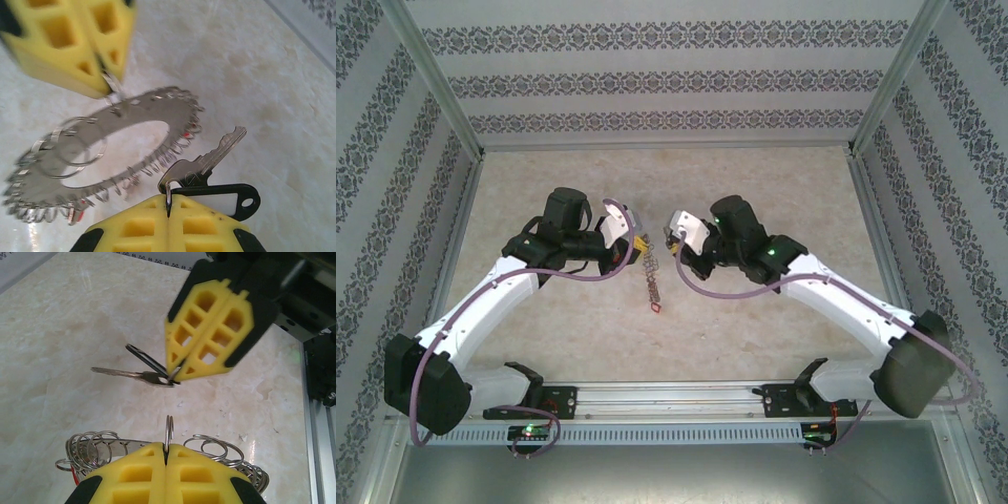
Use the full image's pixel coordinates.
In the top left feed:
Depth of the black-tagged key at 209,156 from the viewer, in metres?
0.103
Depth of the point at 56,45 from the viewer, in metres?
0.079
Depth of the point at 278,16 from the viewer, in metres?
0.530
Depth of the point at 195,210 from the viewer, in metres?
0.075
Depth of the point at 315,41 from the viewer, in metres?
0.496
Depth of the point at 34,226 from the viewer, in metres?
0.254
